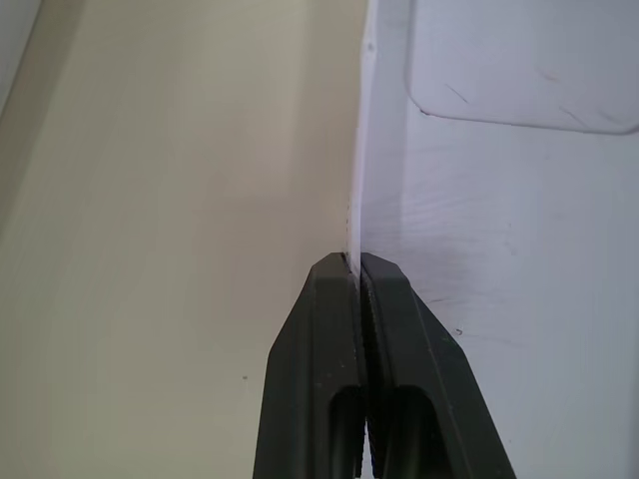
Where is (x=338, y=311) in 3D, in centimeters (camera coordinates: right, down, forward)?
(0.4, 1.3, 6.9)

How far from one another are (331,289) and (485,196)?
0.06 m

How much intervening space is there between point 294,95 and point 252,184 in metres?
0.03

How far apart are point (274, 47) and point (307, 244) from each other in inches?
2.37

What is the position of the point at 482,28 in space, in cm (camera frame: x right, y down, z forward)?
(4.8, -6.0, 11.1)

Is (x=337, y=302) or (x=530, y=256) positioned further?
(x=530, y=256)

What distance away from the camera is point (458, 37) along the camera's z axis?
111 millimetres

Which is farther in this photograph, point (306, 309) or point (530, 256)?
point (530, 256)

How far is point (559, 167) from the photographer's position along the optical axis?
10.9cm

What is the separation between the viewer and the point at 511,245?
0.346ft

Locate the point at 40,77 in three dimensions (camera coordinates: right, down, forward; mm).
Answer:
(-83, -49, 118)

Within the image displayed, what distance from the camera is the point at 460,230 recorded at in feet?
0.34

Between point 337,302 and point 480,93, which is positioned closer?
point 337,302

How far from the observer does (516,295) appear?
4.09 inches

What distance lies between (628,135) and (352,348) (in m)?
0.11

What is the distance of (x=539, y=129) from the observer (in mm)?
110

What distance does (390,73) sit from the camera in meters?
0.11

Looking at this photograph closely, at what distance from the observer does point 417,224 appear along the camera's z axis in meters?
0.10

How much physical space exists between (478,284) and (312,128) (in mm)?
62

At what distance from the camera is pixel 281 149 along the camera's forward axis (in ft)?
0.37
